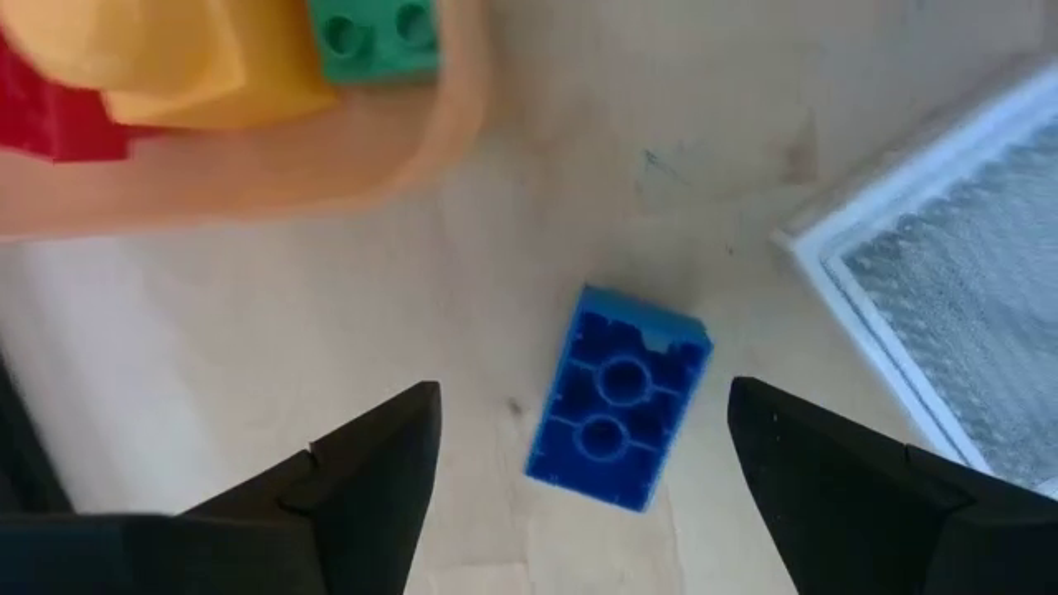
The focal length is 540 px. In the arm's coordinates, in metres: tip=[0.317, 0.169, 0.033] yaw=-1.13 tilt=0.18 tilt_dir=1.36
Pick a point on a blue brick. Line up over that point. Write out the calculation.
Blue brick: pixel (617, 395)
Spot straight below the gripper: (587, 362)
Gap right in the picture ≈ 0.006 m
Gap up in the picture ≈ -0.007 m
Picture right, in the arm's axes = (cos(yaw), sin(yaw)) = (cos(-1.13), sin(-1.13)) = (0.427, -0.904)
Picture up, in the arm's axes = (-sin(yaw), cos(yaw)) = (0.904, 0.427)
Move = gap right × picture right + gap up × picture up = 0.006 × (0.427, -0.904) + (-0.007) × (0.904, 0.427) = (-0.004, -0.008) m
New position = tip + move = (0.317, 0.169) + (-0.004, -0.008) = (0.313, 0.161) m
Length of the move = √((-0.004)² + (-0.008)²) = 0.009 m
Lined up to begin with (within 0.02 m)? 0.009 < 0.02, so yes
